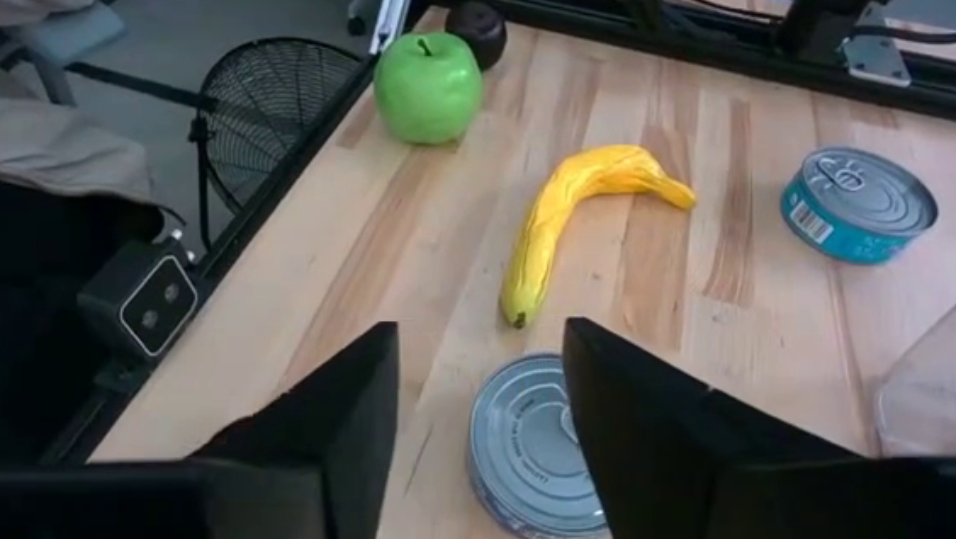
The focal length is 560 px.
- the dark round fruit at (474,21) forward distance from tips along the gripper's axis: 15.9in
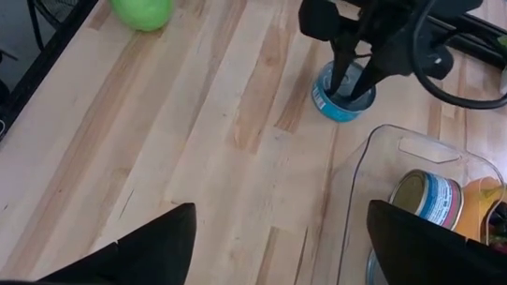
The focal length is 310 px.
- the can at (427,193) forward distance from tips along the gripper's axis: 8.1in
